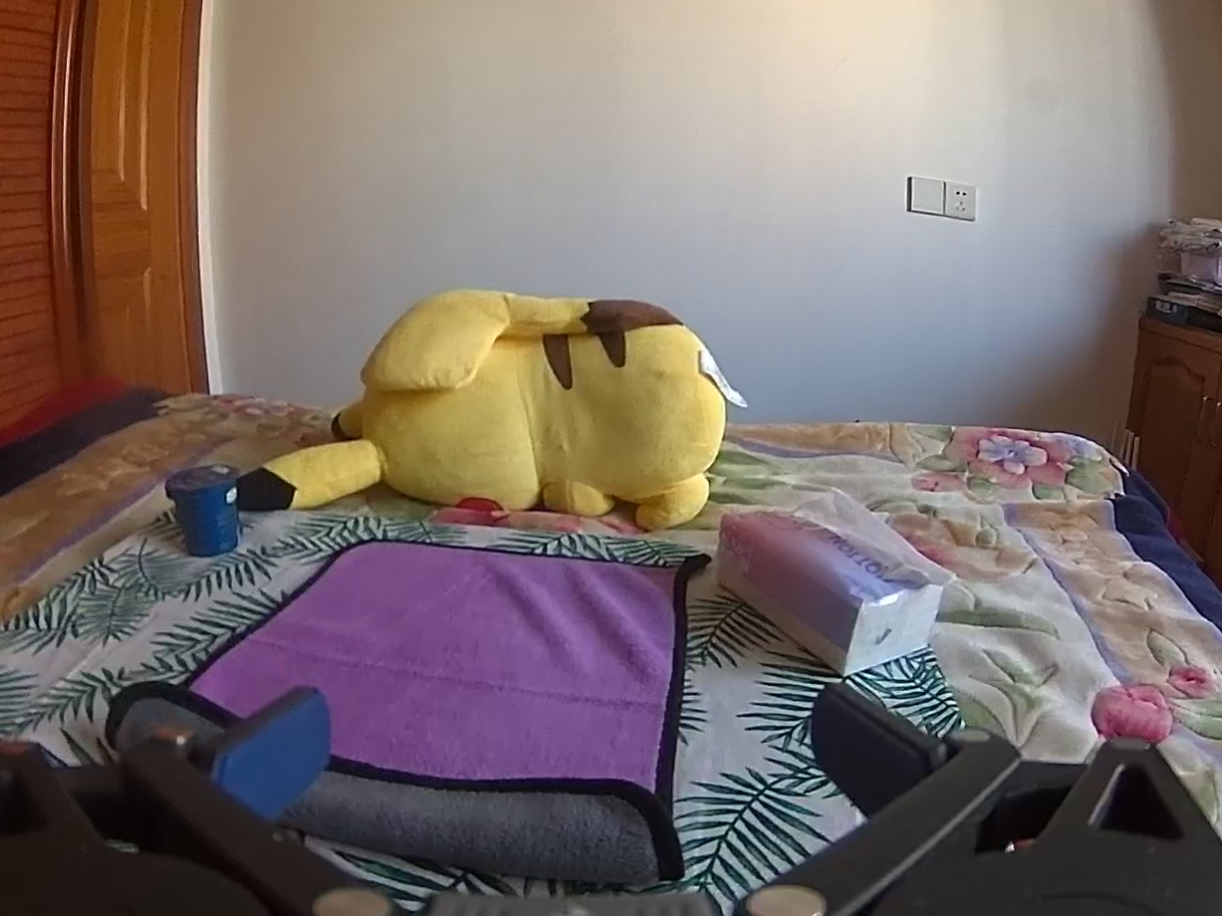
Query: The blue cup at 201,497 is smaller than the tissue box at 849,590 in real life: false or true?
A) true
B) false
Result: A
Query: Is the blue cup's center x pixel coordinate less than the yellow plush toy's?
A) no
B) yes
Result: B
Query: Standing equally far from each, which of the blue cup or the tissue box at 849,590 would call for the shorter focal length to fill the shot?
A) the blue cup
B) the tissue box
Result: B
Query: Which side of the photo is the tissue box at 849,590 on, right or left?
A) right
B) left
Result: A
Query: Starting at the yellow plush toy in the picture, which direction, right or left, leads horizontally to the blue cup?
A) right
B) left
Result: B
